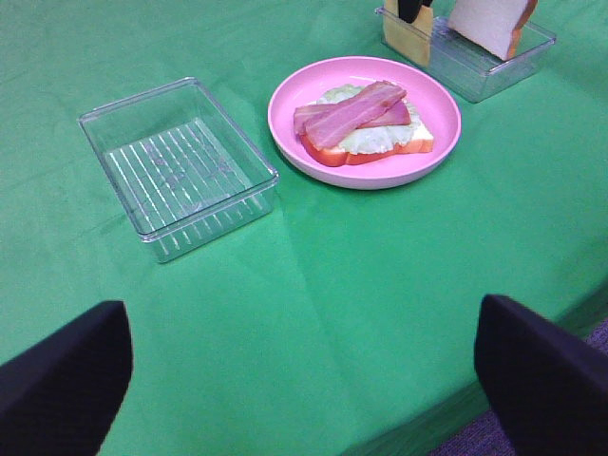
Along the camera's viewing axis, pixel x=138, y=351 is 37.1 cm out.
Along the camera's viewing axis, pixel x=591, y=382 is 7.9 cm out.
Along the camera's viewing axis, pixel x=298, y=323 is 38.7 cm out.
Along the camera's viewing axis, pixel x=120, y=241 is 44.1 cm out.
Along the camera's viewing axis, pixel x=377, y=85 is 54.5 cm out.
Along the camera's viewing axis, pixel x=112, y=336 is 10.9 cm out.
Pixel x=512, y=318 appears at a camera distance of 10.3 cm.
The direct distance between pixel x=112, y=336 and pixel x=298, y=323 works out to 28.9 cm.
